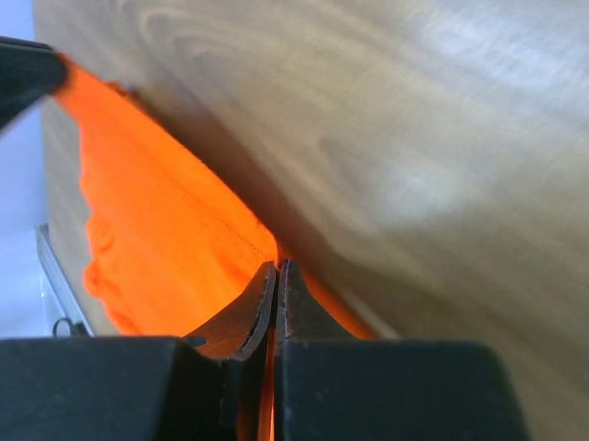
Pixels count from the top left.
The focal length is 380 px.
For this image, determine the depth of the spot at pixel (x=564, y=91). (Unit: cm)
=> 8.8
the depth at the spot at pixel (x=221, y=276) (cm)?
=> 20.0
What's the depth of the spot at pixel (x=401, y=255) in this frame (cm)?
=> 13.0
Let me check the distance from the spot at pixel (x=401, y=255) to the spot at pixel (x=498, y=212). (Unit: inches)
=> 1.4
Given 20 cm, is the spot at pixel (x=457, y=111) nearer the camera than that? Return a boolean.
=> true
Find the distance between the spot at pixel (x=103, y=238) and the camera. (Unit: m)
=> 0.318
